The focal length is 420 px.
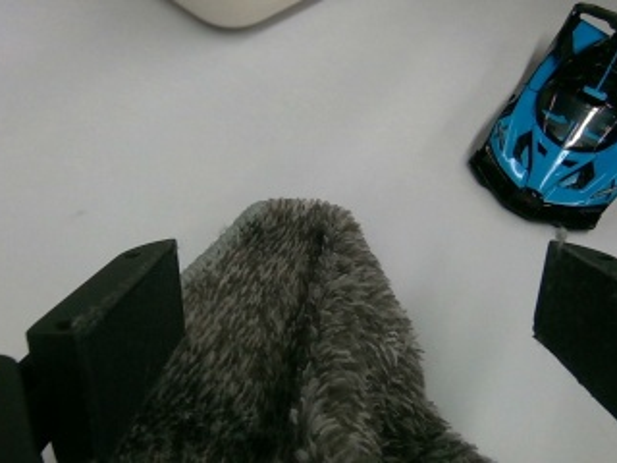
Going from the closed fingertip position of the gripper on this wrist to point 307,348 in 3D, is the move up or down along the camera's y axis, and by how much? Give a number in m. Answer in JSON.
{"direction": "down", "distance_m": 0.026}

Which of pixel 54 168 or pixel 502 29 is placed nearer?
pixel 54 168

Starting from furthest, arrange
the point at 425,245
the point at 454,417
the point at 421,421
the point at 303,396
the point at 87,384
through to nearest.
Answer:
the point at 425,245 → the point at 454,417 → the point at 421,421 → the point at 303,396 → the point at 87,384

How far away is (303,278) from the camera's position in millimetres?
159

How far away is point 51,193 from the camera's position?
19.8 centimetres

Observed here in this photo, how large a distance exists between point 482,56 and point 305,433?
0.864ft

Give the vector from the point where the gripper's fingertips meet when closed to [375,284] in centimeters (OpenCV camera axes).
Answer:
(0.7, 1.1, 2.1)

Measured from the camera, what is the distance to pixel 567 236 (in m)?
0.20

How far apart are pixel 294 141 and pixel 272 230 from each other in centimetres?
7.3

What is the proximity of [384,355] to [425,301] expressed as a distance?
0.185ft

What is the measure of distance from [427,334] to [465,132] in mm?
122

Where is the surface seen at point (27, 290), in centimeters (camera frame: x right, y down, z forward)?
(-11.4, 2.4, 17.2)

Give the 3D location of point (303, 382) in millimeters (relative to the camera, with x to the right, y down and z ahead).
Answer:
(-1, 37, 103)

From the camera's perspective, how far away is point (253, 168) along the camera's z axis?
210 mm

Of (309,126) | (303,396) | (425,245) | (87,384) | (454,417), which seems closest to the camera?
(87,384)

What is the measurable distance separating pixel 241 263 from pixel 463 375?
9.6cm

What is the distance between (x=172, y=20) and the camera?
272 millimetres

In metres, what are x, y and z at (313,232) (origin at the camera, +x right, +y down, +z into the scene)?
(0.002, 0.000, 0.167)

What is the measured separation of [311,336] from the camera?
0.12 m

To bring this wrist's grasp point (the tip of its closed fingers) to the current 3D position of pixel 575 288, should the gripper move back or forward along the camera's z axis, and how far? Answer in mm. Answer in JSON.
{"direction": "back", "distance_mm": 29}

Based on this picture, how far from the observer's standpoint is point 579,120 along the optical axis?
0.663ft

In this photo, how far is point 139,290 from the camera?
7.6cm

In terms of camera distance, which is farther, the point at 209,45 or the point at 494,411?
the point at 209,45

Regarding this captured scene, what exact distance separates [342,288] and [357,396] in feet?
0.10

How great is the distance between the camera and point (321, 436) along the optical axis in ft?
0.29

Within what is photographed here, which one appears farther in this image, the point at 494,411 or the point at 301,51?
the point at 301,51

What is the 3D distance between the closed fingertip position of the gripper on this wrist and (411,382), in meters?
0.05
